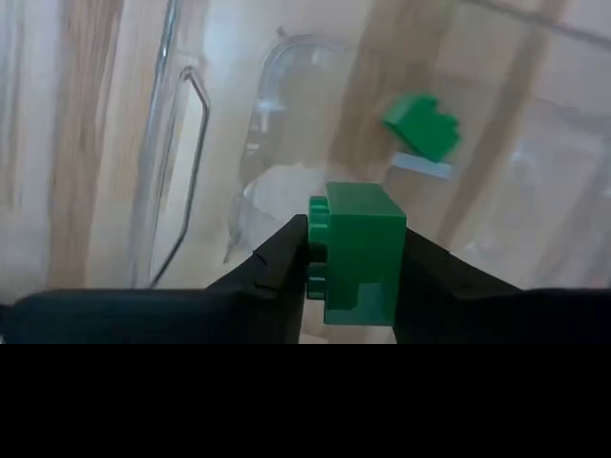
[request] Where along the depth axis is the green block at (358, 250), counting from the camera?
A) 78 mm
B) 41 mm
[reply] A) 78 mm
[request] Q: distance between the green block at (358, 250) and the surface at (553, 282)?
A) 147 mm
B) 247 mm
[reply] B) 247 mm
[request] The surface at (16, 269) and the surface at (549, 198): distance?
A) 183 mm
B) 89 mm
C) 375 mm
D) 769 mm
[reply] C) 375 mm
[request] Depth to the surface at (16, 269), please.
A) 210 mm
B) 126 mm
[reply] A) 210 mm
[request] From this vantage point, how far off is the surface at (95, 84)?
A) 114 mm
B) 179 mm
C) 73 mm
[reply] B) 179 mm
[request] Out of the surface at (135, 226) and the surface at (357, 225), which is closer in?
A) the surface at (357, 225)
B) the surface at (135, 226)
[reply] A) the surface at (357, 225)
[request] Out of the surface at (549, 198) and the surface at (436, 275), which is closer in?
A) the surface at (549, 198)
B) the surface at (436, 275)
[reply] B) the surface at (436, 275)
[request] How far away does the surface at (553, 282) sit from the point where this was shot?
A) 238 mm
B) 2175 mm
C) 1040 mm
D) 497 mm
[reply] A) 238 mm
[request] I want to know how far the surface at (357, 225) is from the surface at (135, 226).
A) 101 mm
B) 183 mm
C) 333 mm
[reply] B) 183 mm
